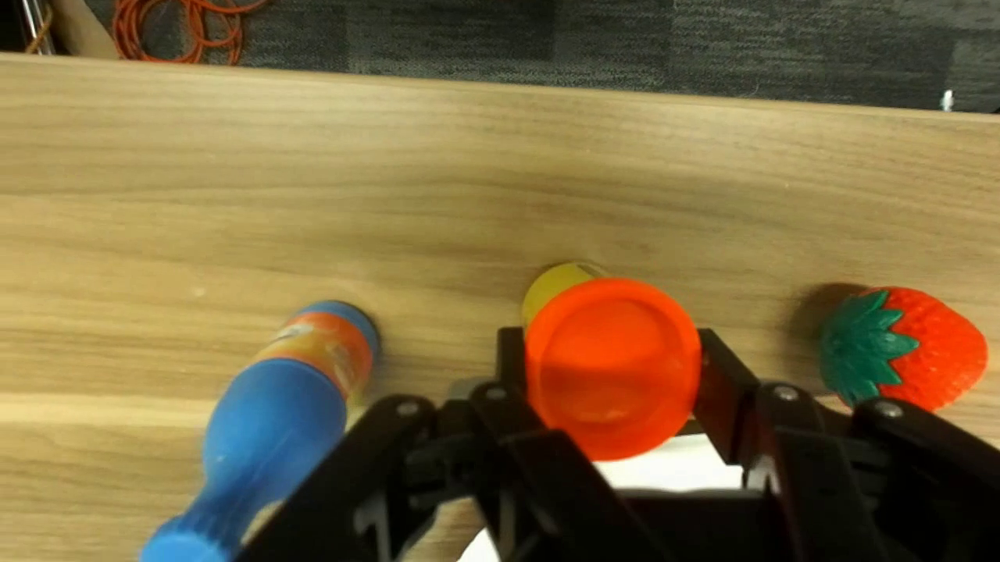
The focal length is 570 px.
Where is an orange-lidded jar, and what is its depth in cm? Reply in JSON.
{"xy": [611, 372], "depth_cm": 15.7}
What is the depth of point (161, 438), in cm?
22.0
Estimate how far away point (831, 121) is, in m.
0.192
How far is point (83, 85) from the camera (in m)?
0.182
